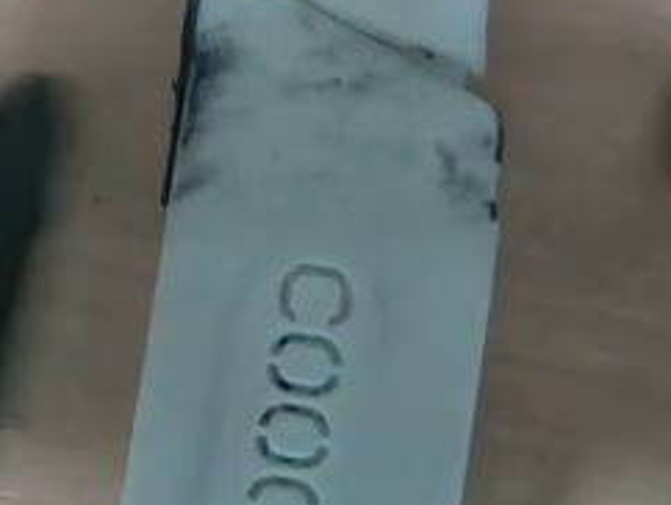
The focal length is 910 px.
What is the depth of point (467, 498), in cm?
13.4
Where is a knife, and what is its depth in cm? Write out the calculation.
Location: (325, 281)
Endpoints: (179, 101), (503, 144)
Apparent size = √((503 - 179)² + (144 - 101)²) = 327 px
Physical size ≈ 4.5 cm
Distance = focal length · physical size / apparent size = 910 · 4.5 / 327 = 12.5 cm
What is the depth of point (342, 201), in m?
0.122
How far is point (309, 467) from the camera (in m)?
0.117
